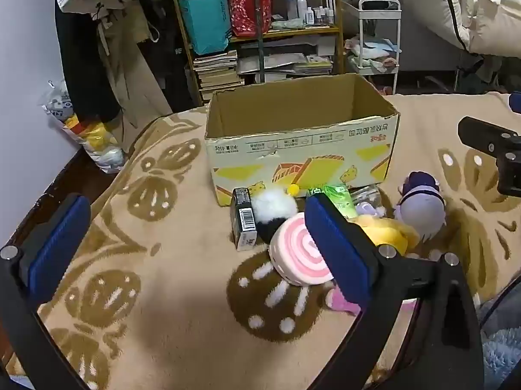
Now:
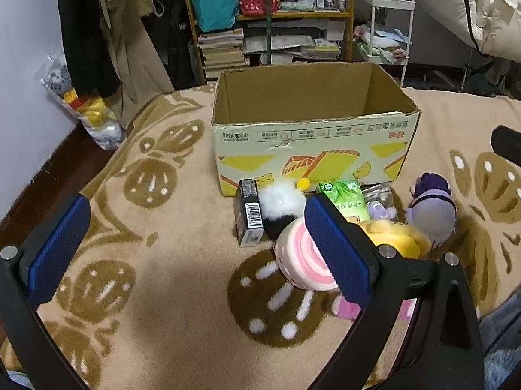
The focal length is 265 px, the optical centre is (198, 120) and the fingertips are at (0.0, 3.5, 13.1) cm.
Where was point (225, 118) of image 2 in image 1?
[218, 133]
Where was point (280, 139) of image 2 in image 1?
[267, 149]
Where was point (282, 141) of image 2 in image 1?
[269, 151]
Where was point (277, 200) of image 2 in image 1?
[268, 206]
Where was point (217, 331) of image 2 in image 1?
[219, 329]
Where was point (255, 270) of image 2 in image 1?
[252, 271]
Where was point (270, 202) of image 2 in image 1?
[262, 208]
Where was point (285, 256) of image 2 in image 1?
[278, 256]
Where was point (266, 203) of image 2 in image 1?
[258, 208]
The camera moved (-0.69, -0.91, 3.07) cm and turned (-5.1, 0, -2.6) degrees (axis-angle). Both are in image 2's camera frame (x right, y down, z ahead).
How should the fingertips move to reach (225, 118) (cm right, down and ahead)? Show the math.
Match in image 1: (218, 133)
Lens distortion: small
With the camera's turn undone = (218, 133) rotated by (5.1, 0, 2.6) degrees = (218, 110)
Shift in y = 110 - 118 = -8 px, too small to triangulate
Depth ≈ 35.9 cm
Right of the camera = (x - centre x) · depth / focal length = (225 - 198) · 35.9 / 265 = 3.7 cm
Down from the camera = (y - centre y) · depth / focal length = (118 - 120) · 35.9 / 265 = -0.3 cm
Offset = (right, down, depth) - fingertips = (3.7, -0.3, 35.9) - (0.0, 3.5, 13.1) = (3.7, -3.8, 22.8) cm
Would the fingertips close on that exact spot? no
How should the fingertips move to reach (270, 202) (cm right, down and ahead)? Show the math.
Match in image 1: (262, 208)
Lens distortion: small
With the camera's turn undone = (262, 208) rotated by (5.1, 0, 2.6) degrees = (257, 185)
Shift in y = 185 - 202 = -17 px
Pixels from centre = 185 - 120 = 65 px
Depth = (focal length · move down - pixels from centre · move ahead) / shift = (265 · (-0.91) - 65 · 3.07) / (-17) = (-241.15 - 199.55) / (-17) = -440.7 / (-17) = 25.9 cm
Right of the camera ≈ 7.5 cm
Down from the camera ≈ 8.6 cm
Offset = (right, down, depth) - fingertips = (7.5, 8.6, 25.9) - (0.0, 3.5, 13.1) = (7.5, 5.1, 12.8) cm
Would the fingertips close on that exact spot? no
